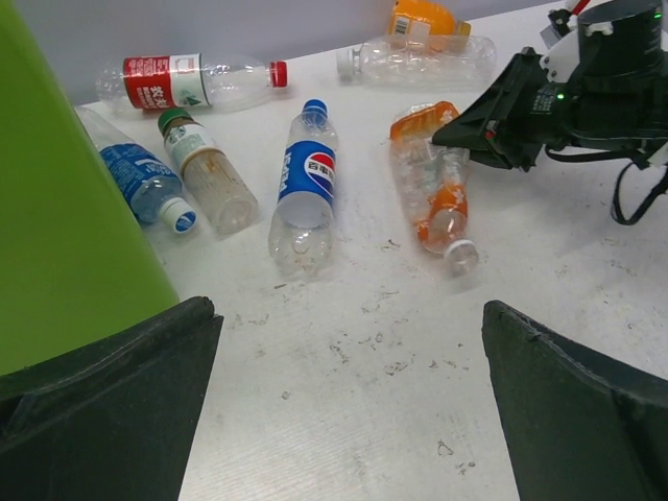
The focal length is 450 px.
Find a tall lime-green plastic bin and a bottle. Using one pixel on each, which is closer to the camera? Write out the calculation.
Tall lime-green plastic bin: at (44, 277), depth ≈ 28.2 cm
Bottle: at (213, 180), depth ≈ 46.0 cm
Comparison: 28.2 < 46.0
Closer to the camera: tall lime-green plastic bin
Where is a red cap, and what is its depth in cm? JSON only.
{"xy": [278, 67], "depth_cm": 57.0}
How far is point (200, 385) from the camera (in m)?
0.134
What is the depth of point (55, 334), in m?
0.321
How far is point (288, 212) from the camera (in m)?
0.438
